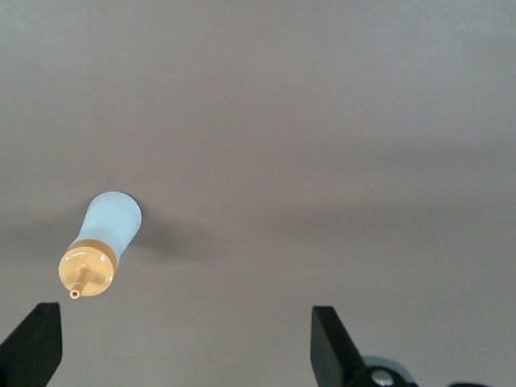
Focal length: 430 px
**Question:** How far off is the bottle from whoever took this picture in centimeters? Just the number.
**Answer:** 48.9

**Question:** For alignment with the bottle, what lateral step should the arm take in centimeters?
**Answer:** left by 10.6

